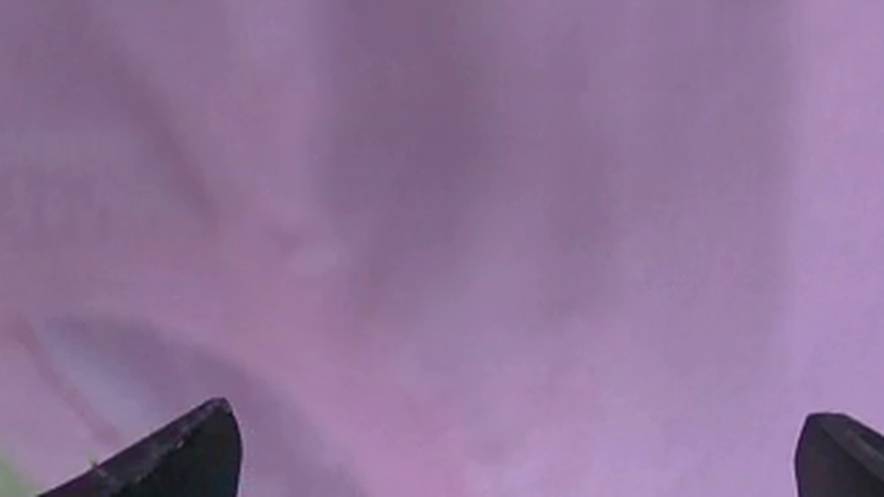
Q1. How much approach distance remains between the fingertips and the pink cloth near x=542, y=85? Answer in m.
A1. ~0.066 m

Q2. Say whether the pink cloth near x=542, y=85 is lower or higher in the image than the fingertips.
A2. higher

